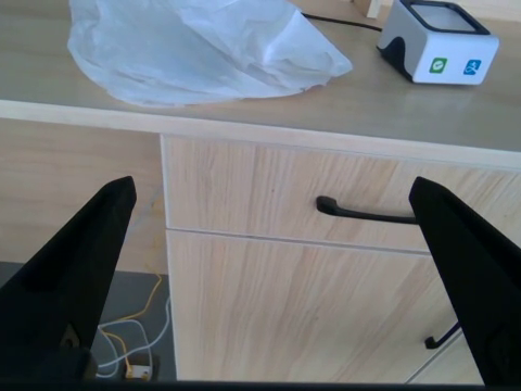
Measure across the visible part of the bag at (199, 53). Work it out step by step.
Actual size ≈ 23.0 cm
Opposite edges: (70, 53), (341, 53)
Apparent size = 341 - 70 = 271 px
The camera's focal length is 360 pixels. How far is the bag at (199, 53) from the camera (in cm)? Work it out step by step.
Distance from the camera = focal length * actual size / apparent size = 360 * 23.0 / 271 = 30.6 cm
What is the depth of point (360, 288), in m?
0.471
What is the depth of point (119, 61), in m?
0.293
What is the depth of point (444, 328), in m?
0.538
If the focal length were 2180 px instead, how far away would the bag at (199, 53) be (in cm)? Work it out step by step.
Distance from the camera = focal length * actual size / apparent size = 2180 * 23.0 / 271 = 185.0 cm
